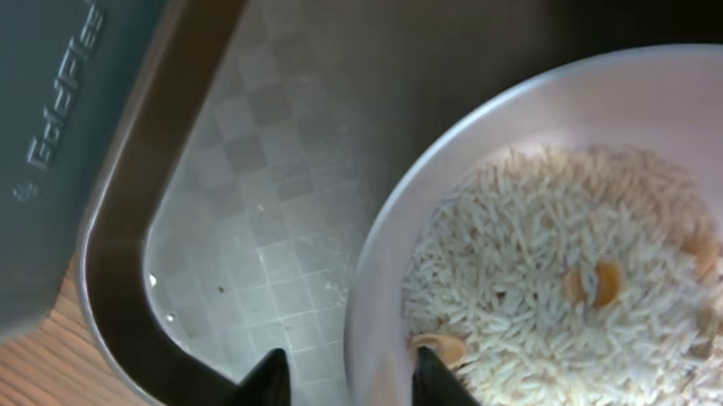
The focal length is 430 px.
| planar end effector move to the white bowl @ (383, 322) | Right: 1 cm, up: 0 cm. |
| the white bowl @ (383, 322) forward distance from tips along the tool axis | 2 cm. |
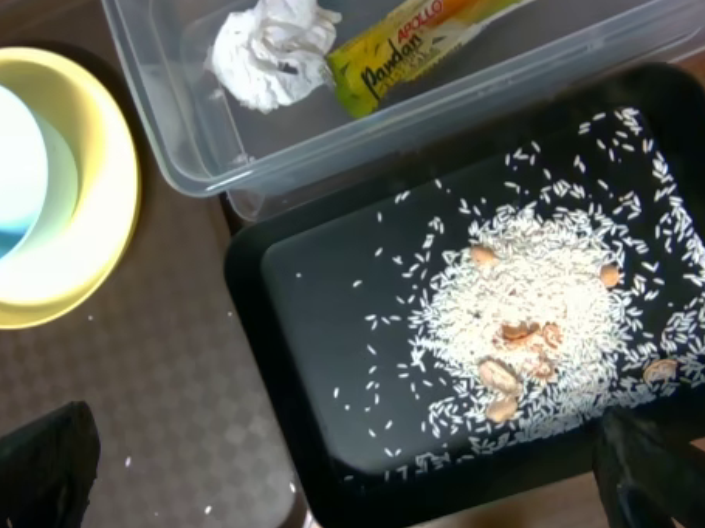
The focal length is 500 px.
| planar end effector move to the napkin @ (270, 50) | Left: 4 cm, up: 6 cm. |
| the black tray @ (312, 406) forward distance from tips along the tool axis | 18 cm. |
